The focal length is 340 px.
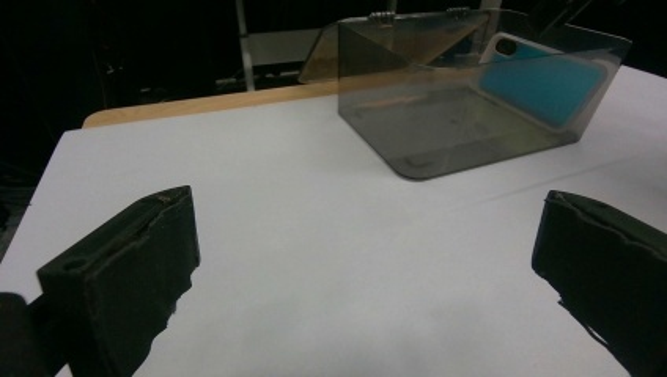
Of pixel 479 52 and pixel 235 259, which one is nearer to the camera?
pixel 235 259

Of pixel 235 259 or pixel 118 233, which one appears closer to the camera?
pixel 118 233

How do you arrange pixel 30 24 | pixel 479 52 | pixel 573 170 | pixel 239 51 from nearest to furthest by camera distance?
pixel 573 170 < pixel 479 52 < pixel 30 24 < pixel 239 51

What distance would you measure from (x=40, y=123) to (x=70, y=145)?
1078mm

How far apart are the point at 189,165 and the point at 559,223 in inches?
11.66

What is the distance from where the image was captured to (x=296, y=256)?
22.8 cm

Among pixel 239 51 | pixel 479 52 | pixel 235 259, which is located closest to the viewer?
pixel 235 259

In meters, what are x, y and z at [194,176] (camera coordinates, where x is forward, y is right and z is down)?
(0.297, -0.122, -0.011)

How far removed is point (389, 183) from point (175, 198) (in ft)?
0.756

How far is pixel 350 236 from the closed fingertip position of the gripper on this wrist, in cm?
13.3

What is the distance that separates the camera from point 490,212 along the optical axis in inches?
10.49

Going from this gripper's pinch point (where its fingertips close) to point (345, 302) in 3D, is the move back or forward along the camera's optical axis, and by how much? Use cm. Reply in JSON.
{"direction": "forward", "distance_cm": 8.8}

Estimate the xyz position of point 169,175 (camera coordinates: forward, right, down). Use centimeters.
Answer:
(29.8, -14.4, -1.2)

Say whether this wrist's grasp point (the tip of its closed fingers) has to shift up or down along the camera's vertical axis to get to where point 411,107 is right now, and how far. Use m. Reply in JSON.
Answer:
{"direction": "up", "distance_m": 0.070}

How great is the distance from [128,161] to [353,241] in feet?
0.742

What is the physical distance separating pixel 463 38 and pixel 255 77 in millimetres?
1448

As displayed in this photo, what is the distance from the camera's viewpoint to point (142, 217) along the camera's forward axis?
0.239 ft

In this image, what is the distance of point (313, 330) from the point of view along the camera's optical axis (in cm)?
18.7

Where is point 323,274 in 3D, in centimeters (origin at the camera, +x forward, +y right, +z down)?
(21.7, -0.7, 5.4)

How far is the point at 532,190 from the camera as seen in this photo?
0.949ft

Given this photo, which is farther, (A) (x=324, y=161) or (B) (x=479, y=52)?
(B) (x=479, y=52)

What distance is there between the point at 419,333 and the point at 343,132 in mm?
229

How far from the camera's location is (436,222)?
25.7 cm

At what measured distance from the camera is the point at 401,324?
19.0 cm

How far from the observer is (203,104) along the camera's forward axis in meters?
0.464

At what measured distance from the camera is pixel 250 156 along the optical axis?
0.324 metres

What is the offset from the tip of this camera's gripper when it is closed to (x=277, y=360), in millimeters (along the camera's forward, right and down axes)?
(59, -38, 80)
